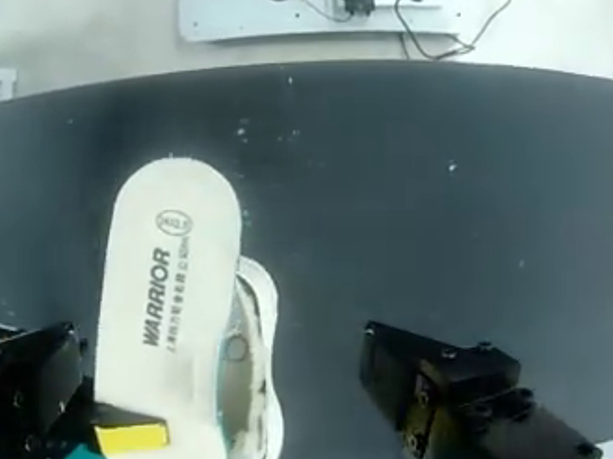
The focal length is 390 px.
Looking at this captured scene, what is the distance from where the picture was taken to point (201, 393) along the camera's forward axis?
18.1 centimetres

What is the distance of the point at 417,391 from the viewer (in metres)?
0.087

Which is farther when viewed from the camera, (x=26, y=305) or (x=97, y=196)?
(x=26, y=305)

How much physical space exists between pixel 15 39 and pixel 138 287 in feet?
5.065

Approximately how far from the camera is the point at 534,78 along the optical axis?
27.0 cm

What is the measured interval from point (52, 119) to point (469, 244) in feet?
1.377

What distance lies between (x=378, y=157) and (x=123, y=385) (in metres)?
0.241

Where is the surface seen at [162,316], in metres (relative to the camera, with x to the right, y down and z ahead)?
(-0.068, 0.044, 0.179)

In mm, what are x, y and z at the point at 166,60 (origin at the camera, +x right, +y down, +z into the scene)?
(-395, -495, 1012)

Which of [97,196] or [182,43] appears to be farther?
[182,43]

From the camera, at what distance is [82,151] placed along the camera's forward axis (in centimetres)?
33.9

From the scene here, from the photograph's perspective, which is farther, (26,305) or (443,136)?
(26,305)

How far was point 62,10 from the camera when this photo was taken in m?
1.017

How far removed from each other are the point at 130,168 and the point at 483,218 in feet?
1.035

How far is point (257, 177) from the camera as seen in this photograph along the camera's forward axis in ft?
1.051

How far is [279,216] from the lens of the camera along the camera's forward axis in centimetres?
32.5

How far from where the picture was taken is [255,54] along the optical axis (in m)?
0.971

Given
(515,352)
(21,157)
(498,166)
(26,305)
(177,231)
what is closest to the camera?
(177,231)

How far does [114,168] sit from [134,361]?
0.728ft

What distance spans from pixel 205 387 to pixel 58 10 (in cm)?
144.4

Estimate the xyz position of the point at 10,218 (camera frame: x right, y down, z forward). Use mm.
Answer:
(-353, -7, 374)

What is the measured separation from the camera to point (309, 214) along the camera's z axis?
0.322 m

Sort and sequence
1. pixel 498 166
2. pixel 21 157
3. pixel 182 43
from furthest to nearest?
1. pixel 182 43
2. pixel 21 157
3. pixel 498 166
